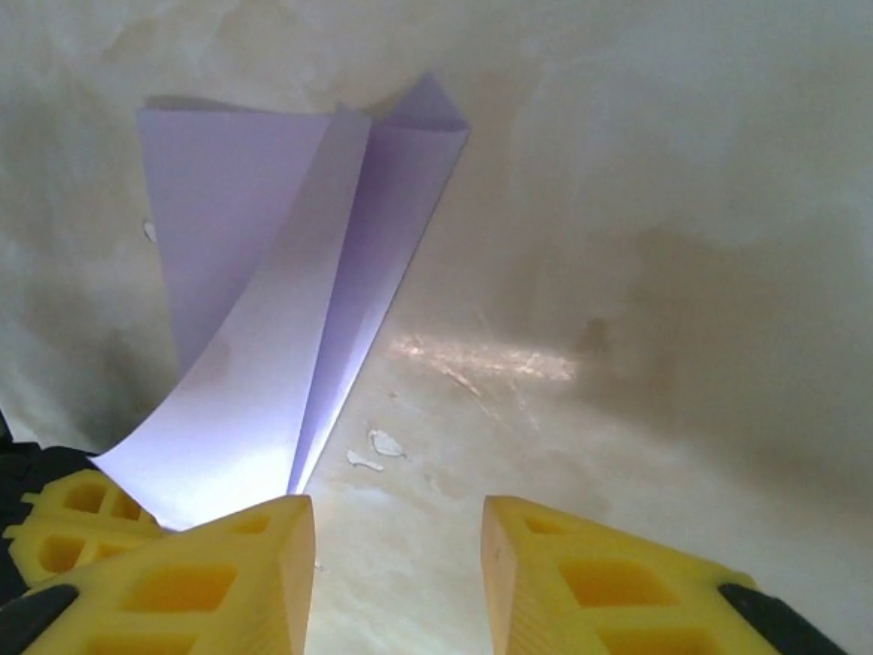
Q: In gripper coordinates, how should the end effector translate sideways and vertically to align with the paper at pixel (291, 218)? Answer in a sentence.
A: To center the paper at pixel (291, 218) on the tool axis, the gripper moves 2.3 cm to the left and 3.3 cm up.
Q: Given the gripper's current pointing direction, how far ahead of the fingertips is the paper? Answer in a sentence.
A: Only counting the approach direction, the paper is forward of the fingertip plane by 5.6 cm.
